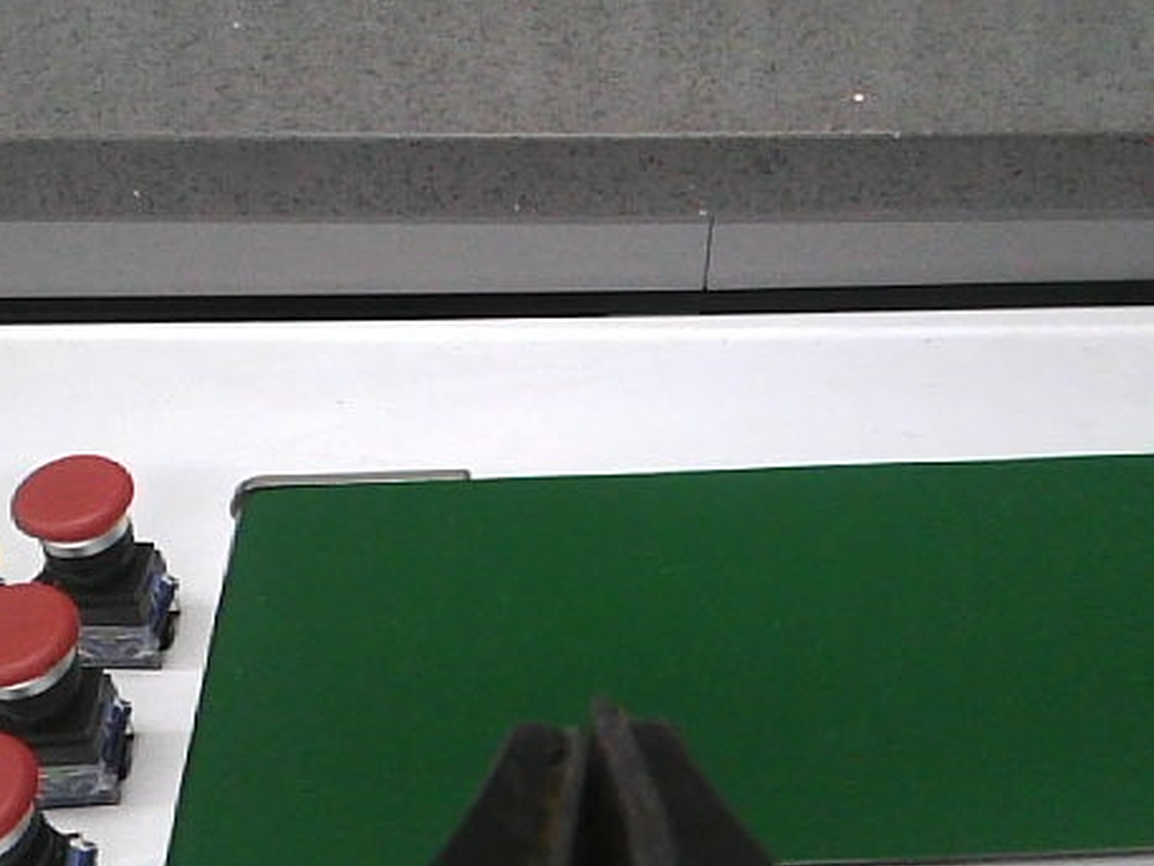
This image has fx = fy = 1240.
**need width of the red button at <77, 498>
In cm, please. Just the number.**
3.7

